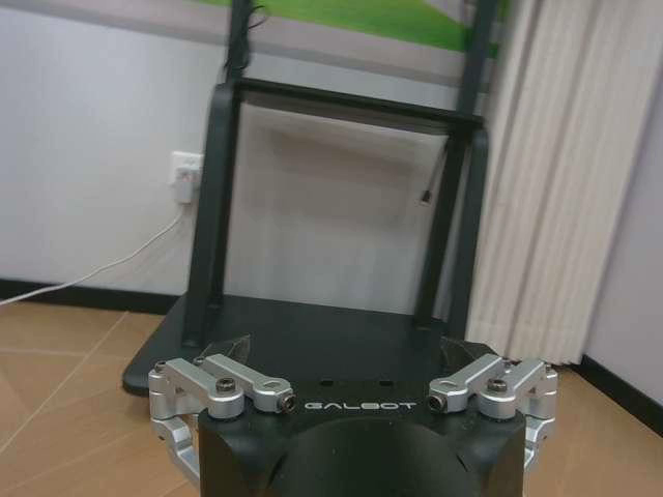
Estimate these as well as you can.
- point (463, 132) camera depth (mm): 849
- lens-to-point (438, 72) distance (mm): 1015
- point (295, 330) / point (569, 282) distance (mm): 704
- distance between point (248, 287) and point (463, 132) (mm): 656
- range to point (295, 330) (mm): 920
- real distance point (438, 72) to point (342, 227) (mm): 460
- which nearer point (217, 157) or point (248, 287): point (217, 157)
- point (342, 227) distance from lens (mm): 1089
